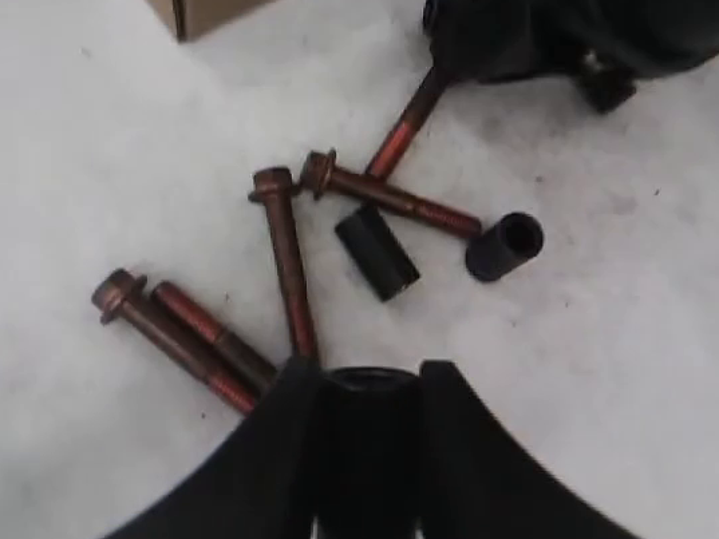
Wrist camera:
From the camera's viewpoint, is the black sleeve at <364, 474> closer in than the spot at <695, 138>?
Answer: yes
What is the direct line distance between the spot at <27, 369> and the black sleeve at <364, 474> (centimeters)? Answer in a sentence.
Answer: It's about 15.1cm.
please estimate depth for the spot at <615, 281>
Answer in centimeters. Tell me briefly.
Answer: Maybe 26.7cm.
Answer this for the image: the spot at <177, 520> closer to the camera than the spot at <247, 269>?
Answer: yes
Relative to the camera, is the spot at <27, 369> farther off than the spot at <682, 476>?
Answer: no
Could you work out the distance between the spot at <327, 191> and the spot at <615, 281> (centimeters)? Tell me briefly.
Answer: Best guess: 12.2cm.
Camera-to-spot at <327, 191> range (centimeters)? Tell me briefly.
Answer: Estimated at 24.4cm.
